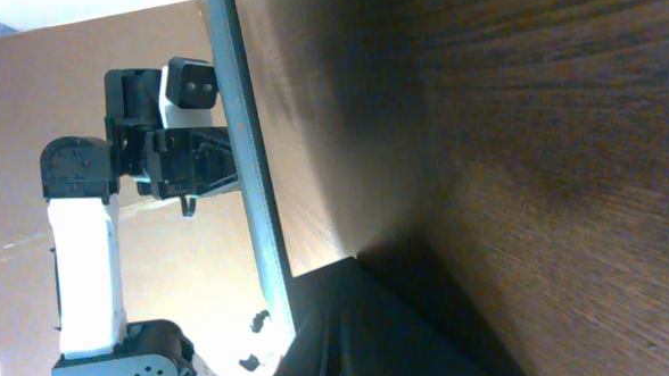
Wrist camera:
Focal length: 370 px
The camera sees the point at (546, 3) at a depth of 3.3 in.
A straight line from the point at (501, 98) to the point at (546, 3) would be 1.1 in long.
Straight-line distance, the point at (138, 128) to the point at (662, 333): 17.0 in.
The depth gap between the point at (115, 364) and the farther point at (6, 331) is 19.2 in.
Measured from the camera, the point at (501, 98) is 4.3 in away.
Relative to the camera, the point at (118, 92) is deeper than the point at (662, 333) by 11.8 in.
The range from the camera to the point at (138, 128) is 15.5 in.
